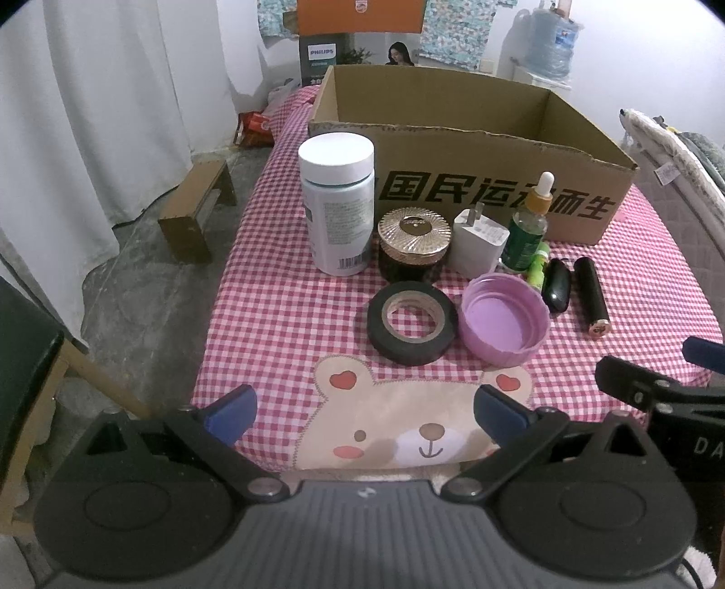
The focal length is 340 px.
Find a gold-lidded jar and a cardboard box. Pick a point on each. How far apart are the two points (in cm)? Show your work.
Gold-lidded jar: at (413, 234), depth ≈ 25.4 cm
Cardboard box: at (459, 140), depth ≈ 23.1 cm
Offset across the image ≈ 8.0 cm
Depth offset = 25.4 − 23.1 = 2.3 cm
Distance = √(offset across the image² + depth offset²) = √(8.0² + 2.3²) = 8.3 cm
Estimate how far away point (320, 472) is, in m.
0.19
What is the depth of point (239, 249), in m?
0.30
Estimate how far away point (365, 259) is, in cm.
28.1
